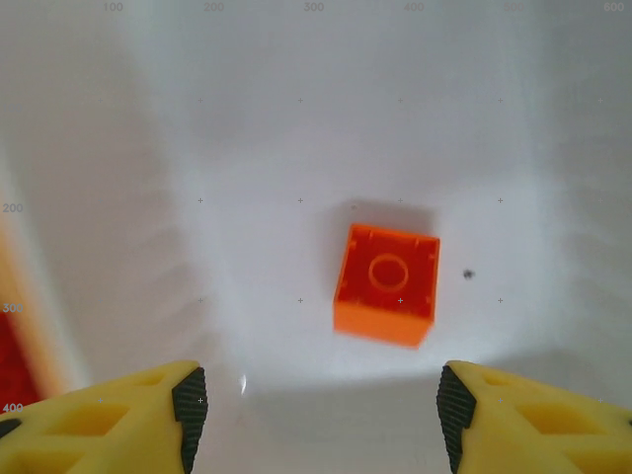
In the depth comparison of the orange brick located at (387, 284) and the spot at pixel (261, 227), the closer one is the orange brick located at (387, 284).
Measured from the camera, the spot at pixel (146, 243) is 5.4 in away.
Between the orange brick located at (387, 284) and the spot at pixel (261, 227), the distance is 2.2 in.
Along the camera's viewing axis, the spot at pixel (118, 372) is 4.7 in out.
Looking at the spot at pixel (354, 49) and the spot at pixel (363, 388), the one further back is the spot at pixel (363, 388).
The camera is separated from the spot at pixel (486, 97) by 5.1 in.
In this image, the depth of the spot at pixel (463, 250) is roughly 5.6 in.
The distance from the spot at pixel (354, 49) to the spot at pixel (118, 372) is 5.2 in.
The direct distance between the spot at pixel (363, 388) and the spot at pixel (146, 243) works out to 4.1 in.
